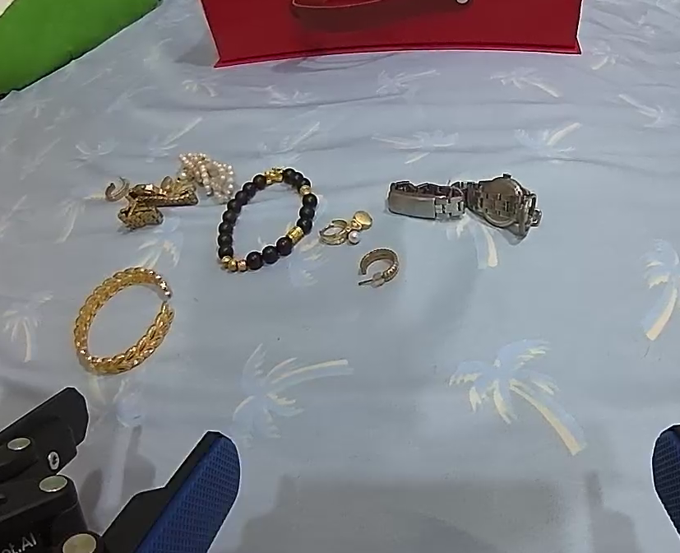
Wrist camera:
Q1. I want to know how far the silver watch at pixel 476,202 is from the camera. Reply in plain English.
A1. The silver watch at pixel 476,202 lies at roughly 9.5 inches from the camera.

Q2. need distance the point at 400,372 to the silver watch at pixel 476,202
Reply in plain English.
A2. The 3D distance between the point at 400,372 and the silver watch at pixel 476,202 comes to 3.9 inches.

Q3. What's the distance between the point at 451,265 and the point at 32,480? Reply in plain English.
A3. In the real scene, the point at 451,265 and the point at 32,480 are separated by 7.3 inches, point to point.

